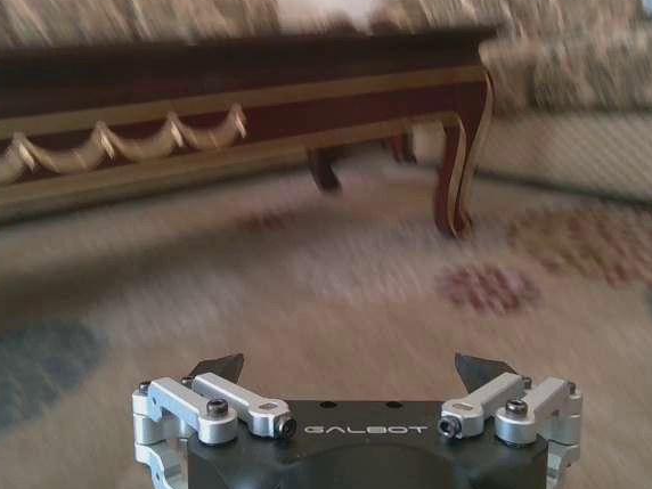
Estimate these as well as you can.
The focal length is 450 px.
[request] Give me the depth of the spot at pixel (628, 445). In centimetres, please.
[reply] 48.8 centimetres
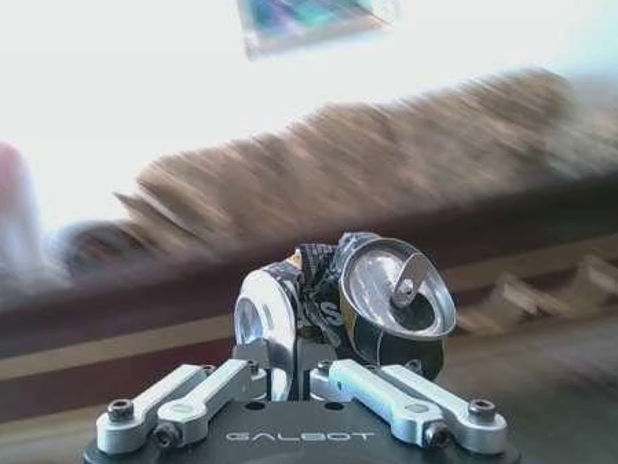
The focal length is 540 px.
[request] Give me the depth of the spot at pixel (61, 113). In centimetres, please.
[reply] 215.3 centimetres
